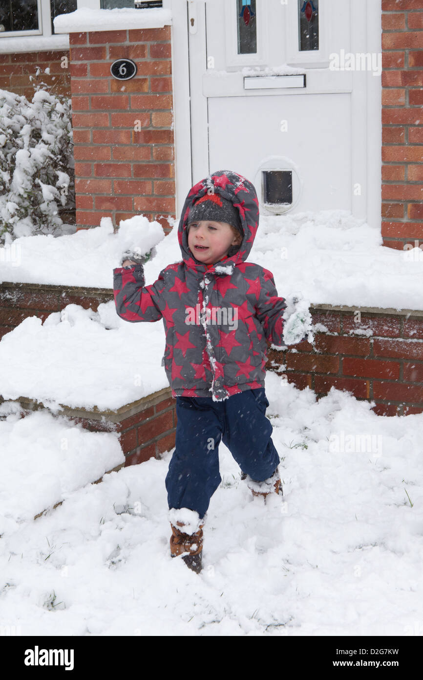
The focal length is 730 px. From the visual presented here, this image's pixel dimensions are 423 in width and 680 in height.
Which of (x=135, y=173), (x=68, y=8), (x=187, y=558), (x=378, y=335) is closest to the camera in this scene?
(x=187, y=558)

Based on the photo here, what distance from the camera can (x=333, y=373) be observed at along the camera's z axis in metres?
3.96

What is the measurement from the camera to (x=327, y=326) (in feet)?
12.8

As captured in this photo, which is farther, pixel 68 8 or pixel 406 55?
pixel 68 8

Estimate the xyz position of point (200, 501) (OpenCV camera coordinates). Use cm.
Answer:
(-4, 59, 270)

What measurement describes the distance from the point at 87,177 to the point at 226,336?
8.96 ft

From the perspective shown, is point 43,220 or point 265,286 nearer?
point 265,286

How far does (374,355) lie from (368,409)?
291 millimetres

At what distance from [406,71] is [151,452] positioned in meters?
2.54

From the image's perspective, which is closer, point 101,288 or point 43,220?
point 101,288

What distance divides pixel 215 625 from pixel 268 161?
10.1 feet

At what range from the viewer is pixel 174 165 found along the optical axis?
4785 millimetres

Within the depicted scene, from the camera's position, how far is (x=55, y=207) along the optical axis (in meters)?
5.36

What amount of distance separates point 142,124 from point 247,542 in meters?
3.01

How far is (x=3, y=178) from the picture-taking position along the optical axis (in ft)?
17.2

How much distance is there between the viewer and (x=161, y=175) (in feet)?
15.7

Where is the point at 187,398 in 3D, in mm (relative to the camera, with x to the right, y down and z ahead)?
(-91, 219, 2758)

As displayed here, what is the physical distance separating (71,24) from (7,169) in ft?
3.67

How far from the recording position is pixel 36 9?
6.30 m

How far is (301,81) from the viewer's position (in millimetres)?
4430

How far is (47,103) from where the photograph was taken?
5.46 m

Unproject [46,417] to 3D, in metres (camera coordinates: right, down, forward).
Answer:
(-0.76, 0.35, 3.37)

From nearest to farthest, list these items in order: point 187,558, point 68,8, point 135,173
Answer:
1. point 187,558
2. point 135,173
3. point 68,8
